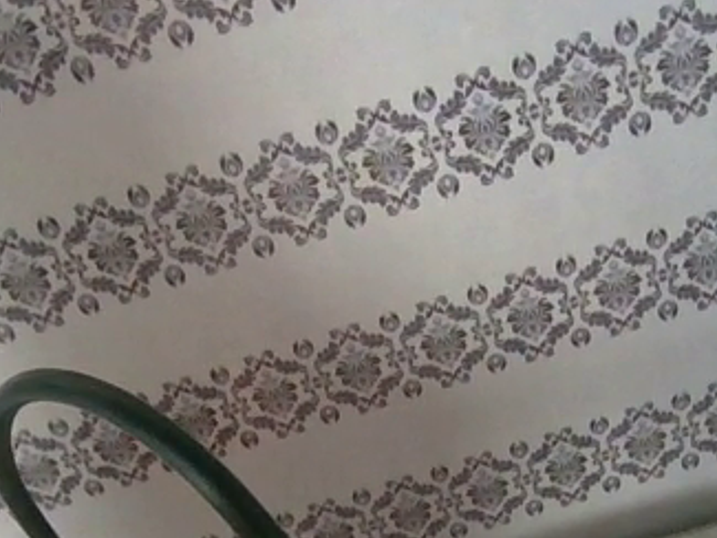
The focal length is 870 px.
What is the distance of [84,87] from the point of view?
0.494 meters

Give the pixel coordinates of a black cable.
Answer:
(175, 437)

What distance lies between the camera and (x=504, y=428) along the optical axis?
0.617 meters

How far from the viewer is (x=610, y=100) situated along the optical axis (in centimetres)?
52.8

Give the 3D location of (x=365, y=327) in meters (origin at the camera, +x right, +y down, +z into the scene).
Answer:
(0.004, 0.039, 0.574)

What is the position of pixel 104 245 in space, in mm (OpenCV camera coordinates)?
(-157, -14, 532)

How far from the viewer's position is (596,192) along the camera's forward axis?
551 millimetres

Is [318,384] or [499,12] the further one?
[318,384]

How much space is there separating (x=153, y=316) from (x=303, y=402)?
11.9 centimetres

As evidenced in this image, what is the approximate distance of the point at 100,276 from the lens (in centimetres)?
54.0

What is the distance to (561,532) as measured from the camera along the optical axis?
0.660 m

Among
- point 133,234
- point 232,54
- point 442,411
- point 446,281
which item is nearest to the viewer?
point 232,54

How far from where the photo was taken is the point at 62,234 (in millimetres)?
527

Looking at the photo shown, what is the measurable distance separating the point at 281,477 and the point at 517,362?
18.6cm

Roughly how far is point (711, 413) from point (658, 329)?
8.7cm

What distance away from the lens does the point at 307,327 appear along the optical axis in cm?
56.9

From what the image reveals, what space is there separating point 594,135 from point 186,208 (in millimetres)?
250
